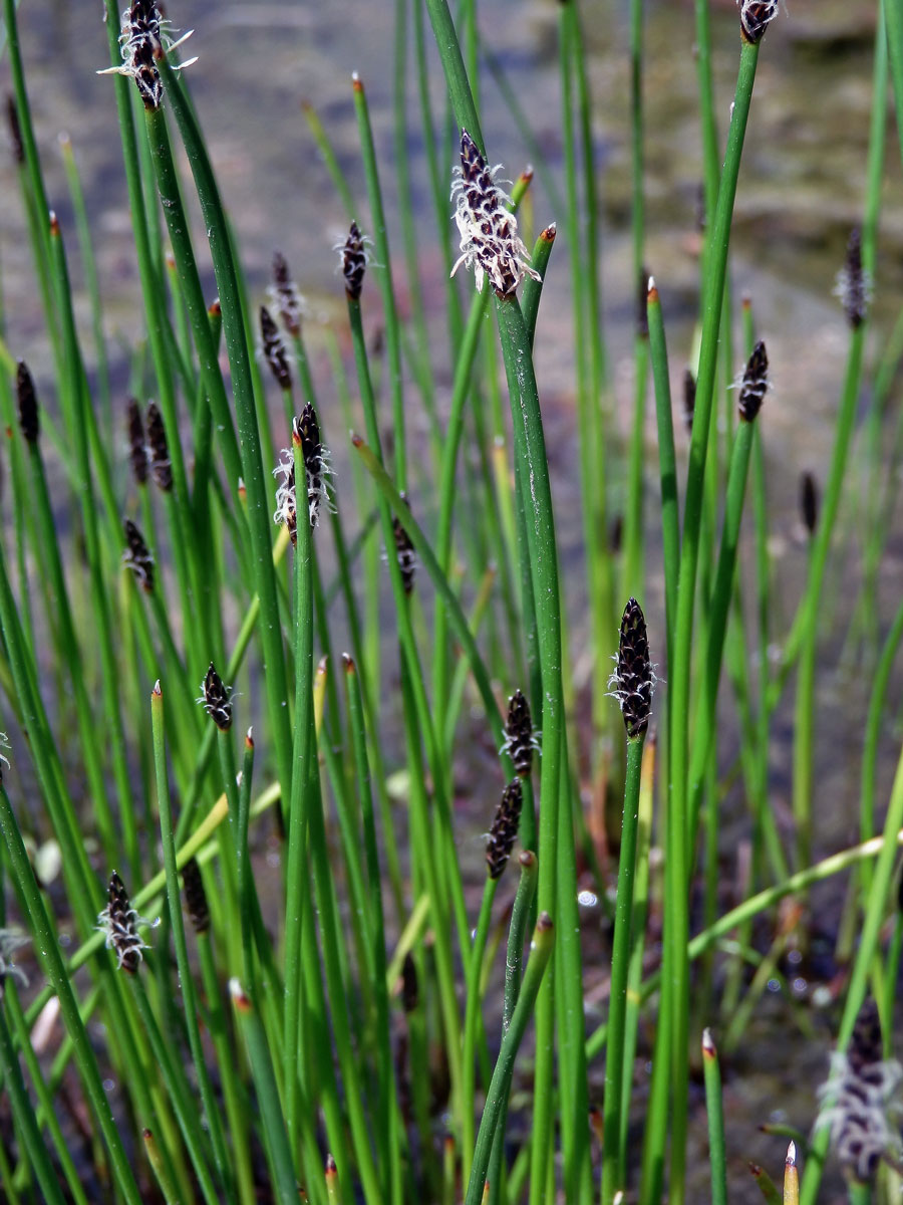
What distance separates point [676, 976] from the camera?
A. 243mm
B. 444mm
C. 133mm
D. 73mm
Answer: A.
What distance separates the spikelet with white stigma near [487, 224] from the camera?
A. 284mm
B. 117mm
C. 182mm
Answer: C.
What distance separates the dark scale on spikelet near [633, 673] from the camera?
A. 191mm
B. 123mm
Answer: A.
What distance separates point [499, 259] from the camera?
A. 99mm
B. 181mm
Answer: B.
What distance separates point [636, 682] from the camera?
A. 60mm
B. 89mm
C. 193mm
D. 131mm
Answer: C.
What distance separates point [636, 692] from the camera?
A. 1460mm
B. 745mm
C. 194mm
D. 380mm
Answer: C.
